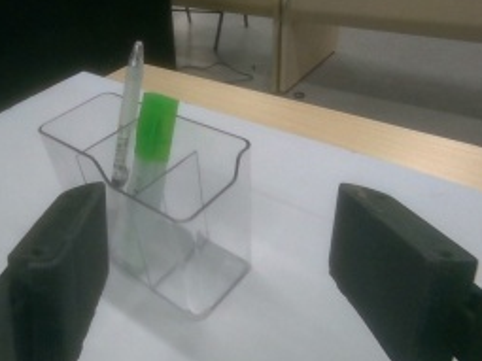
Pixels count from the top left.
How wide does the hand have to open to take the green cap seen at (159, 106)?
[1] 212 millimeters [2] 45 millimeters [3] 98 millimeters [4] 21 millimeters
[4]
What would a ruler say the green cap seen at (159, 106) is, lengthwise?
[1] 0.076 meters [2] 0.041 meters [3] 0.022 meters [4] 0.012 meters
[2]
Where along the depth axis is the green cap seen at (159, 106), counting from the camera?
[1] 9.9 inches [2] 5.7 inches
[1]
